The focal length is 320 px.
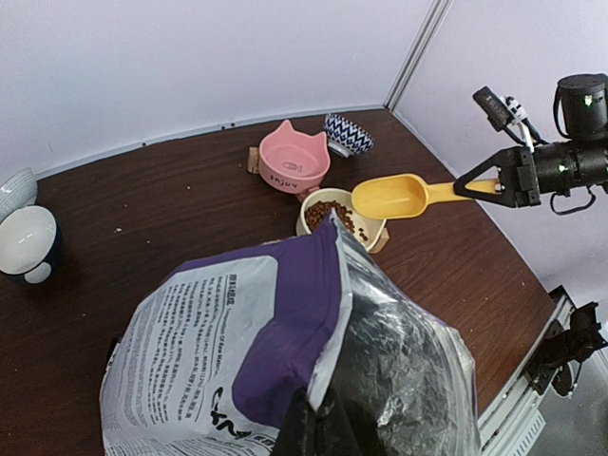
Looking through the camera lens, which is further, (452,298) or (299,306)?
(452,298)

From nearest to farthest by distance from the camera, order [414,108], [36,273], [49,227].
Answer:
[36,273]
[49,227]
[414,108]

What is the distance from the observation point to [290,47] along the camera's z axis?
1.892ft

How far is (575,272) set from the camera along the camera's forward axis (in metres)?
0.587

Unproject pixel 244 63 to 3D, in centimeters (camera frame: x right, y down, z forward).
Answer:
(-13.2, -34.1, 55.4)

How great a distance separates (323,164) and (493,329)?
43.5 centimetres

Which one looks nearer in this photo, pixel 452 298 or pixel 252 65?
pixel 452 298

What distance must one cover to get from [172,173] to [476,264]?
60.5 cm

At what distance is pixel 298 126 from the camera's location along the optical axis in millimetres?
692

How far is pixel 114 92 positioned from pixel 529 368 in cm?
89.0

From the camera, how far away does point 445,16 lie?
64.7cm

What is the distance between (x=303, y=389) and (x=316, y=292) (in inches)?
2.29

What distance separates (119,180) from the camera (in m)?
0.475

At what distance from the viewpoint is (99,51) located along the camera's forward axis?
36.9 centimetres

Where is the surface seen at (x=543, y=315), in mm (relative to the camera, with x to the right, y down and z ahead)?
(511, 172, 564)

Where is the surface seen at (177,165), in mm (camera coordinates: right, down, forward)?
(-241, -128, 529)

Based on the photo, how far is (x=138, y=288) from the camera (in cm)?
38.7

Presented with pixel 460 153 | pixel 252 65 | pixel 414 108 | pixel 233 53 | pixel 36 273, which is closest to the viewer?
pixel 36 273

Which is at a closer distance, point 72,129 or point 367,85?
point 72,129

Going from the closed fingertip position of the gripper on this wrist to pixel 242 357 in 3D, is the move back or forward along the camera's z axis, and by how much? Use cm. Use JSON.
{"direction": "forward", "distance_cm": 3.8}

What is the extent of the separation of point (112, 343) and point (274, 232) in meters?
0.290

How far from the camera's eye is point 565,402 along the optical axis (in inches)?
17.51

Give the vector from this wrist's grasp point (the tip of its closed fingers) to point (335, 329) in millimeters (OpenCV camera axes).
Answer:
(7, -20, 17)

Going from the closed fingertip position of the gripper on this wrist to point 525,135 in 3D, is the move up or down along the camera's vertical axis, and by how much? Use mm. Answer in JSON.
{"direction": "up", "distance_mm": 167}

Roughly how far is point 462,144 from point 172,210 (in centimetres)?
71.4

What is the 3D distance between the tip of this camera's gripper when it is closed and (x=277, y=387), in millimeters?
16

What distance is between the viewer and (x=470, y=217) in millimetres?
674
